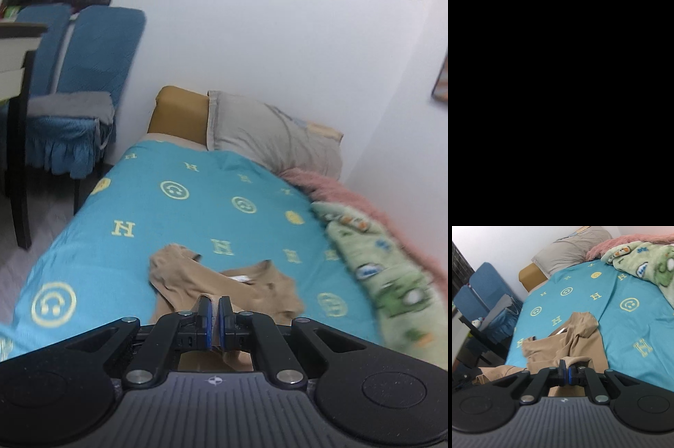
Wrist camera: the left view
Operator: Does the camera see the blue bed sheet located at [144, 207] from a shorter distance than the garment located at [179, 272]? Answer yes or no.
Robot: no
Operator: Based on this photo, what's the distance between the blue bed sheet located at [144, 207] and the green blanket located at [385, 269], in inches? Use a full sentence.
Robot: The Euclidean distance from the blue bed sheet located at [144, 207] to the green blanket located at [385, 269] measures 26.2 in.
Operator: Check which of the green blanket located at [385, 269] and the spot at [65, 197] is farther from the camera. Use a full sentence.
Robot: Of the green blanket located at [385, 269] and the spot at [65, 197], the more remote from the camera is the spot at [65, 197].
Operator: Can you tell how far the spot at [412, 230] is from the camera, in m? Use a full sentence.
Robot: Along the camera's viewing axis, the spot at [412, 230] is 0.872 m out.
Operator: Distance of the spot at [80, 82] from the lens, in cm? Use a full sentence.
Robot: Looking through the camera, the spot at [80, 82] is about 95.5 cm away.
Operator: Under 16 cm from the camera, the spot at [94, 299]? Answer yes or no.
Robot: no
